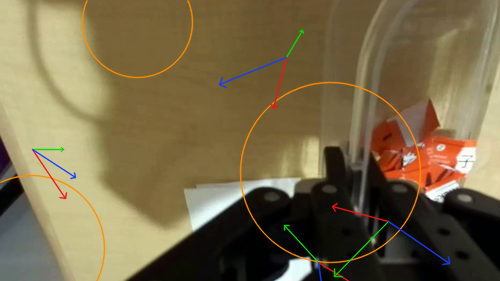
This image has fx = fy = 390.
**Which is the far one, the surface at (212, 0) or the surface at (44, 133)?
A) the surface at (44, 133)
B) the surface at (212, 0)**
A

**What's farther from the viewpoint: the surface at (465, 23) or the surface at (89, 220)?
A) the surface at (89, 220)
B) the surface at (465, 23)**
A

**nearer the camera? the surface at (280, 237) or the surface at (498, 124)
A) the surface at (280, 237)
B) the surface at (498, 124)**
A

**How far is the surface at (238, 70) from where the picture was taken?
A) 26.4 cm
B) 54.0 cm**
A

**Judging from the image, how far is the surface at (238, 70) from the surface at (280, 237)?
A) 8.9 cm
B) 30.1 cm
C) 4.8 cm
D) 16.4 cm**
D

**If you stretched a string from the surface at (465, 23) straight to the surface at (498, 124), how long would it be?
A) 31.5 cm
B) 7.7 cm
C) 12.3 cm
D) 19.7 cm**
B

